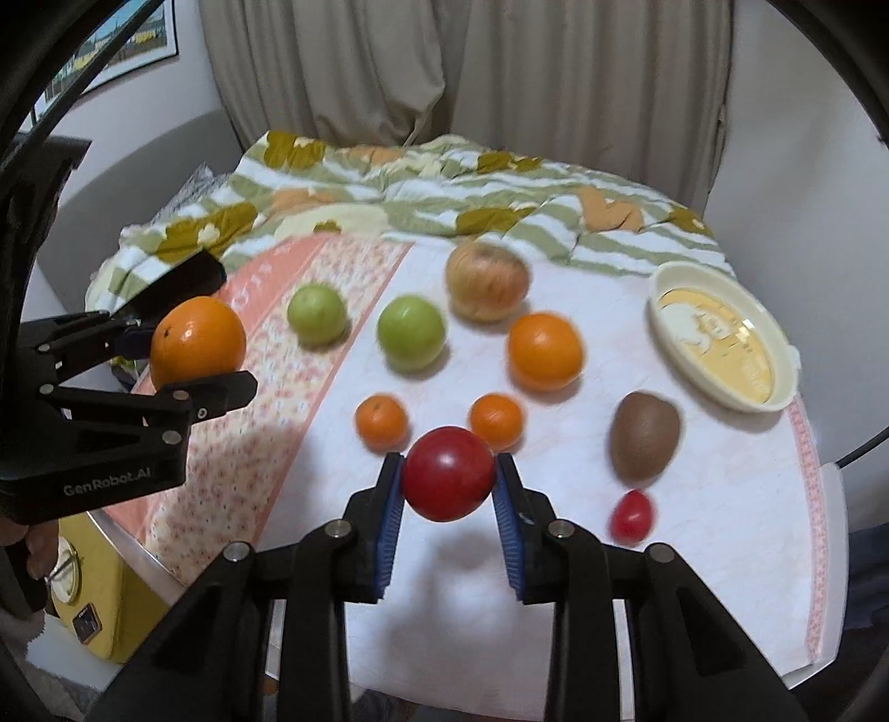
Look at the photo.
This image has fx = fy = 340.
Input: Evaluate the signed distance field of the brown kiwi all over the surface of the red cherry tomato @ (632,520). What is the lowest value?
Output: Roughly 1.0 centimeters
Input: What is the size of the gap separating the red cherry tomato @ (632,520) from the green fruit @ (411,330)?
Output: Roughly 15.9 centimeters
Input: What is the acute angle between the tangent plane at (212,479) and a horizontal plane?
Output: Roughly 0°
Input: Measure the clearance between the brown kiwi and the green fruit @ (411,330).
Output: Roughly 12.9 centimeters
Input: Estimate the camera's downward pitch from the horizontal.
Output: Roughly 51°
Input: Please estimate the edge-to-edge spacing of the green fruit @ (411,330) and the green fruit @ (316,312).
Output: Roughly 4.6 centimeters
